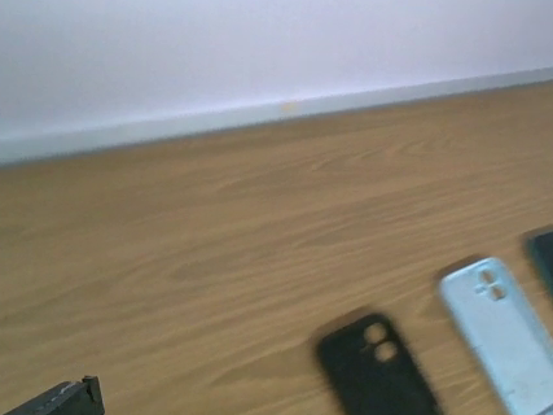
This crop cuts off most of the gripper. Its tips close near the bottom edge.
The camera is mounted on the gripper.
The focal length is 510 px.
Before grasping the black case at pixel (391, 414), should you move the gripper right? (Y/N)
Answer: Y
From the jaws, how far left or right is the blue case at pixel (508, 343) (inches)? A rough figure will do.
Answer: right: 6 inches
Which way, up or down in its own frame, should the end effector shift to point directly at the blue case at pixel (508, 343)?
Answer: down
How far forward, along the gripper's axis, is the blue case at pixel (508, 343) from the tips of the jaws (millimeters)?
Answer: 307 millimeters
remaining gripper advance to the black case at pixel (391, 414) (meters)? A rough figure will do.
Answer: 0.23 meters
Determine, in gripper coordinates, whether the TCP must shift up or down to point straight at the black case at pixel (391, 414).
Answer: down
